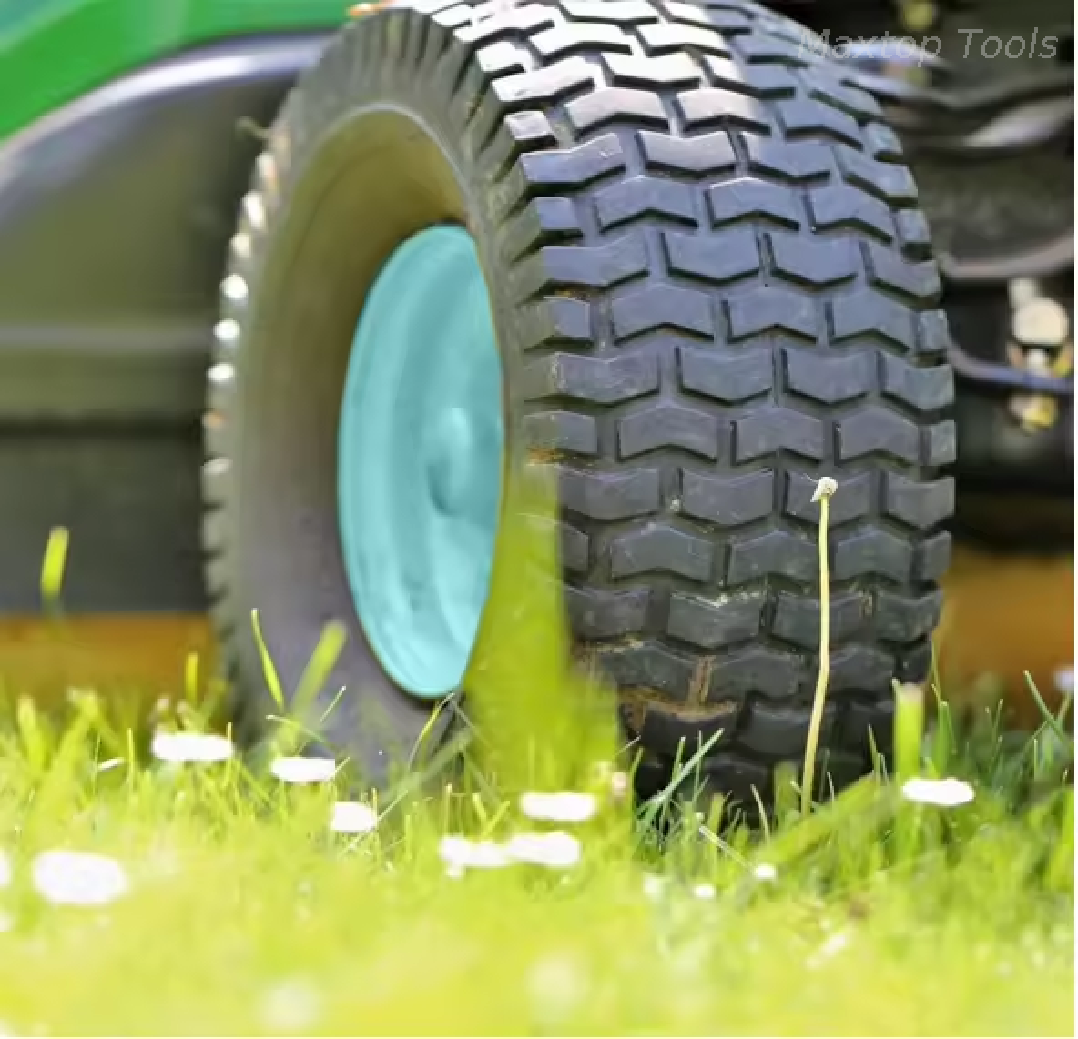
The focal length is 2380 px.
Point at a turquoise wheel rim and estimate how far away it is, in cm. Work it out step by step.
Location: (421, 459)
Edge pixels: (417, 696), (428, 230)
Size in pixels = sqrt((428 - 417)**2 + (696 - 230)**2) = 466 px
Actual size ~ 20.3 cm
Depth = focal length * actual size / size in pixels = 2380 * 20.3 / 466 = 103.7 cm
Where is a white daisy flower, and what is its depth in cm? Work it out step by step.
Location: (79, 877)
Edge pixels: (33, 874), (128, 885)
Size in pixels = sqrt((128 - 33)**2 + (885 - 874)**2) = 96 px
Actual size ~ 2.7 cm
Depth = focal length * actual size / size in pixels = 2380 * 2.7 / 96 = 66.9 cm
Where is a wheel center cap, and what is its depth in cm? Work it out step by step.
Location: (450, 461)
Edge pixels: (448, 514), (454, 408)
Size in pixels = sqrt((454 - 448)**2 + (514 - 408)**2) = 106 px
Actual size ~ 4.5 cm
Depth = focal length * actual size / size in pixels = 2380 * 4.5 / 106 = 101.0 cm
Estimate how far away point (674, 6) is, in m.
0.888
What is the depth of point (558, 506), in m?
0.808
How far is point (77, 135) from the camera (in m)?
1.051
